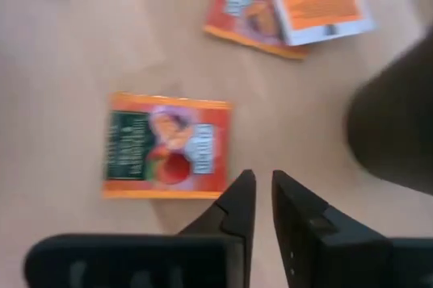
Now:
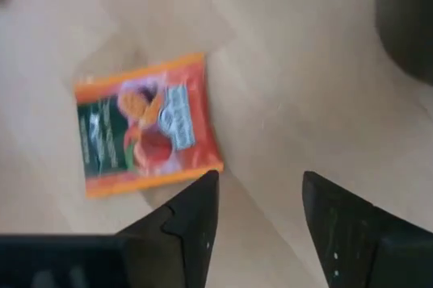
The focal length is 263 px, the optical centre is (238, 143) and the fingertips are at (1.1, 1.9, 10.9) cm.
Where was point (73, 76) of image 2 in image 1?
[112, 83]
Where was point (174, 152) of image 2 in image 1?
[191, 174]
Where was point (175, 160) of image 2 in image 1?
[191, 181]
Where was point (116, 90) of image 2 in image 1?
[153, 110]
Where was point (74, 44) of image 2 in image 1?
[121, 58]
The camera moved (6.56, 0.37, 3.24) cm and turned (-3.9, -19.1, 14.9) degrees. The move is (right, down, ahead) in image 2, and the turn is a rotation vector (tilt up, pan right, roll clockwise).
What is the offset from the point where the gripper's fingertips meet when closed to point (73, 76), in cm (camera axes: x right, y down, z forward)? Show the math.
Match in image 1: (112, 83)
Lens distortion: small
Corrected for the turn = (112, 83) rotated by (3.9, 19.1, -14.9) degrees = (194, 92)
Shift in x = 194 - 73 = 121 px
Pixels from centre = 194 - 238 = -44 px
Depth = (focal length × move right - pixels from centre × move ahead) / shift = (263 × 6.56 - (-44) × 3.24) / 121 = (1725.28 - (-142.56)) / 121 = 1867.84 / 121 = 15.4 cm
Right of the camera = (x - centre x) × depth / focal length = (73 - 238) × 15.4 / 263 = -9.7 cm
Down from the camera = (y - centre y) × depth / focal length = (76 - 143) × 15.4 / 263 = -3.9 cm
From the fingertips = (right, down, depth) - fingertips = (-9.7, -3.9, 15.4) - (1.1, 1.9, 10.9) = (-10.8, -5.8, 4.5) cm
Would the fingertips close on that exact spot? no
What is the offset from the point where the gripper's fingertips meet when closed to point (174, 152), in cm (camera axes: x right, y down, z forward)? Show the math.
Match in image 1: (191, 174)
Lens distortion: small
Corrected for the turn = (191, 174) rotated by (3.9, 19.1, -14.9) degrees = (286, 156)
Shift in x = 286 - 174 = 112 px
Pixels from centre = 286 - 238 = 48 px
Depth = (focal length × move right - pixels from centre × move ahead) / shift = (263 × 6.56 - 48 × 3.24) / 112 = (1725.28 - 155.52) / 112 = 1569.76 / 112 = 14.0 cm
Right of the camera = (x - centre x) × depth / focal length = (174 - 238) × 14.0 / 263 = -3.4 cm
Down from the camera = (y - centre y) × depth / focal length = (152 - 143) × 14.0 / 263 = 0.5 cm
From the fingertips = (right, down, depth) - fingertips = (-3.4, 0.5, 14.0) - (1.1, 1.9, 10.9) = (-4.5, -1.4, 3.1) cm
Would the fingertips close on that exact spot? no
